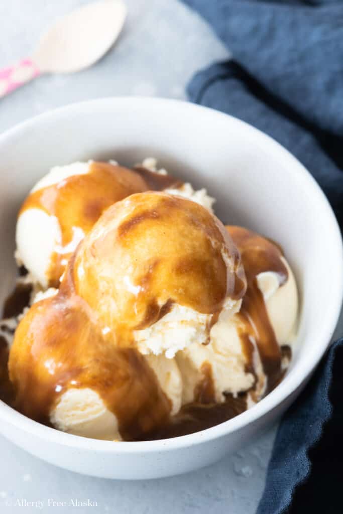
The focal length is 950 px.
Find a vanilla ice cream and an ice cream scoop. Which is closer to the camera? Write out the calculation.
Vanilla ice cream: pixel (144, 305), depth: about 29.0 cm
Ice cream scoop: pixel (247, 329), depth: about 32.5 cm
Compare the depths: 29.0 < 32.5
Closer: vanilla ice cream
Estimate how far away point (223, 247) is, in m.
0.299
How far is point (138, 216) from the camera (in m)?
0.295
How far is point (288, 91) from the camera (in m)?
0.415
